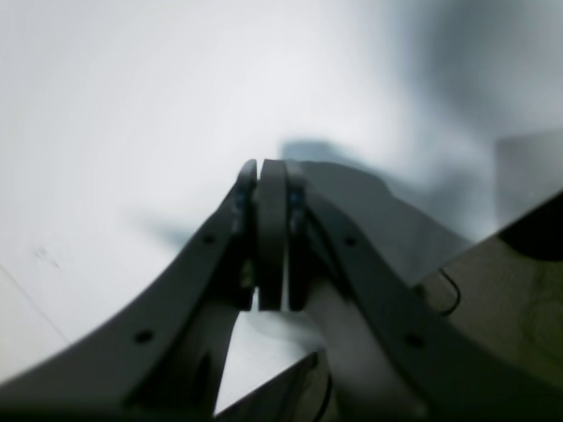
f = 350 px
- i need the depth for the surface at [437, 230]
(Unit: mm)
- Looks like 124 millimetres.
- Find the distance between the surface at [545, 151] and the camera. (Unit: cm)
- 11.0 centimetres or so.
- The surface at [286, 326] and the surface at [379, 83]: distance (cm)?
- Looks like 10.5 centimetres.
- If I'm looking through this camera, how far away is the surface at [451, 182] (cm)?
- 12.0 centimetres, roughly.
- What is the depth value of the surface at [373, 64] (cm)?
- About 12.0 centimetres from the camera.
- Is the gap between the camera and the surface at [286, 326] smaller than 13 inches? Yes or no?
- yes
